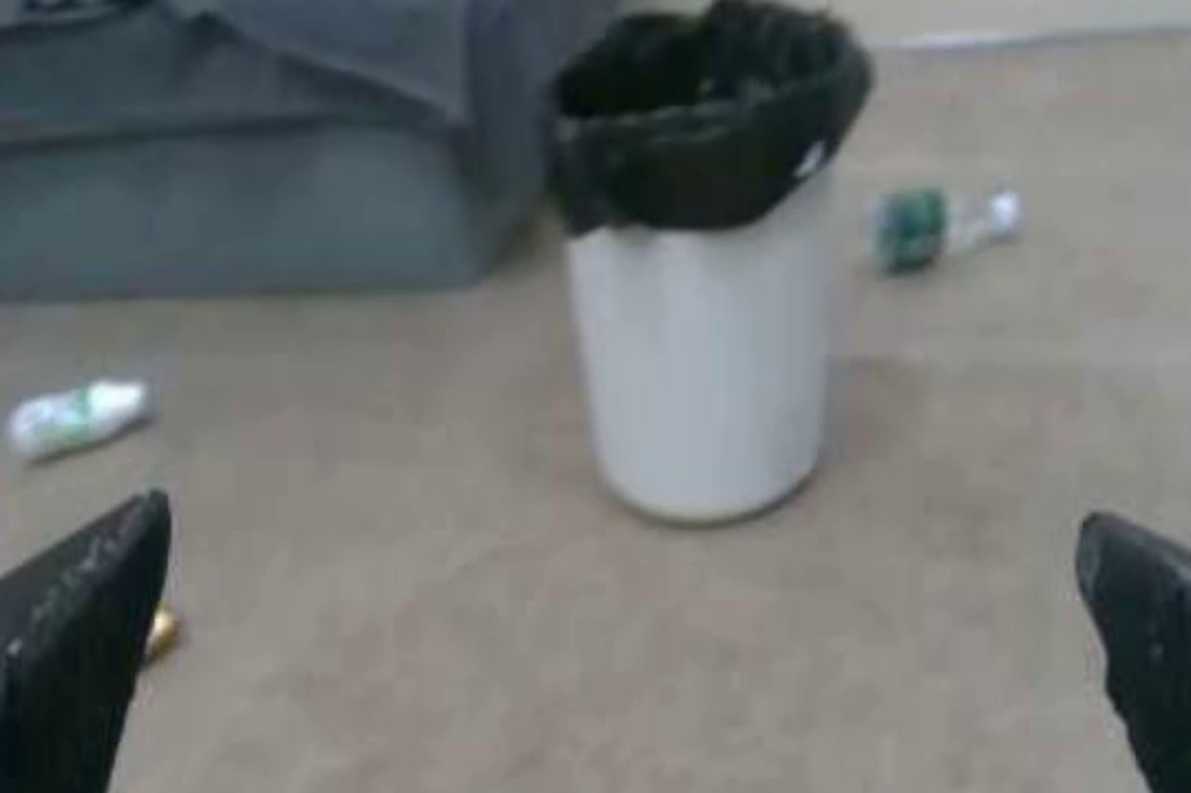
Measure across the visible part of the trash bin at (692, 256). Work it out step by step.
True size ≈ 21.1 cm
Edges: (571, 240), (836, 276)
Apparent size = √((836 − 571)² + (276 − 240)²) = 267 px
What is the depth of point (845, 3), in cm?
174.2
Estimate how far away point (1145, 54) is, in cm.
153.8
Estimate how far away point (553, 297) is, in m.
1.28
